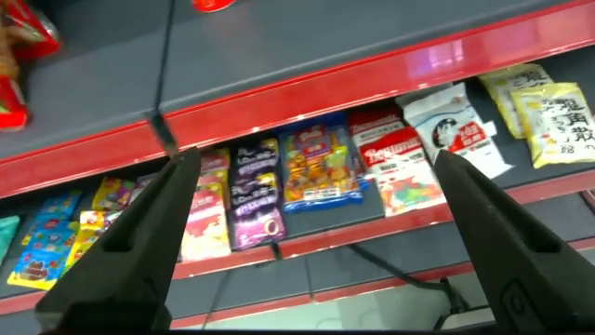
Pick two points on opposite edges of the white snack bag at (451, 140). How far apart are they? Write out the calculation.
Real size ≈ 12.6 cm
Edge pixels: (429, 154), (482, 122)
Size in the image = sqrt((482 - 429)^2 + (154 - 122)^2) = 62 px
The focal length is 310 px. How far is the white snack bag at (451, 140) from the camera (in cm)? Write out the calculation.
Depth = focal length * real size / size in the image = 310 * 12.6 / 62 = 63.0 cm
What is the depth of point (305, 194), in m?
0.64
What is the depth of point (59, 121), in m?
0.32
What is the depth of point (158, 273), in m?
0.09
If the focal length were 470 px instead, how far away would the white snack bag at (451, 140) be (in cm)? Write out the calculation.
Depth = focal length * real size / size in the image = 470 * 12.6 / 62 = 95.5 cm
